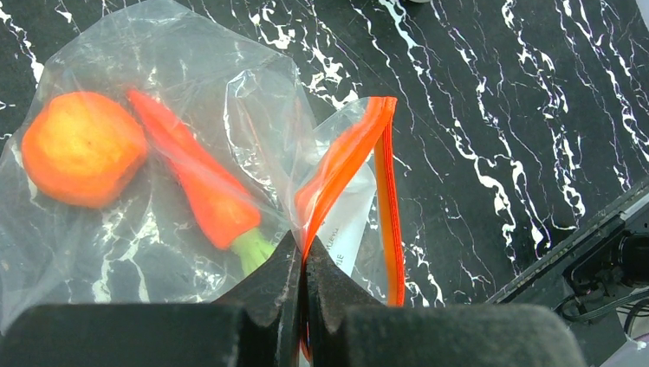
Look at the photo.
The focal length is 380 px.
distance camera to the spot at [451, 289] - 37 cm.
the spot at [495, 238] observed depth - 40 cm.
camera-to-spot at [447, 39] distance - 41 cm.
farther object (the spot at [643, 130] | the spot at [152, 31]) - The spot at [643, 130].
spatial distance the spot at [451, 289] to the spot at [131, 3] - 38 cm.
